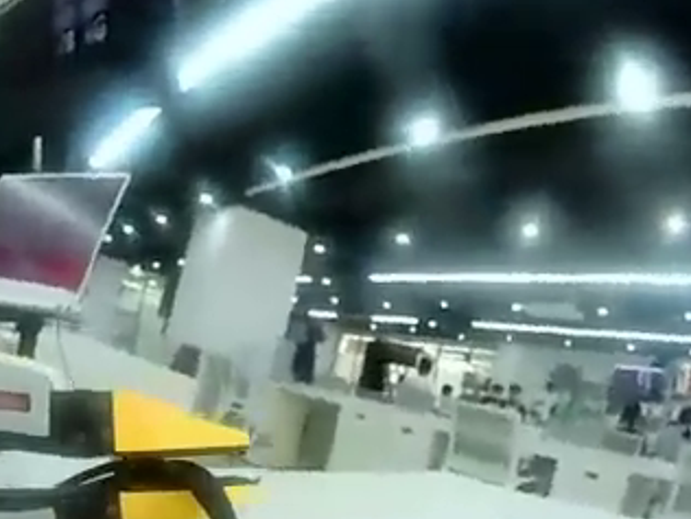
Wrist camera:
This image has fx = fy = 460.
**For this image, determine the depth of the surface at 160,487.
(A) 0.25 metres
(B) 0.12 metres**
(B) 0.12 metres

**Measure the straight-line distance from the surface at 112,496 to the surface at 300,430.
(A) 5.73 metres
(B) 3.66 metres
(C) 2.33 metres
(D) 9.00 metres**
(B) 3.66 metres

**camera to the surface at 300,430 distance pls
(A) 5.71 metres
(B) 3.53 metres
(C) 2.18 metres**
(B) 3.53 metres

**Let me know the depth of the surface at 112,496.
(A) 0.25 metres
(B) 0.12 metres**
(B) 0.12 metres

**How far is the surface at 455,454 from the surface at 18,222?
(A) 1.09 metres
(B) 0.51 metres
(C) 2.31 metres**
(C) 2.31 metres

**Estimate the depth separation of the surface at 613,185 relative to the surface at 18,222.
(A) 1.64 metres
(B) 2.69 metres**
(B) 2.69 metres

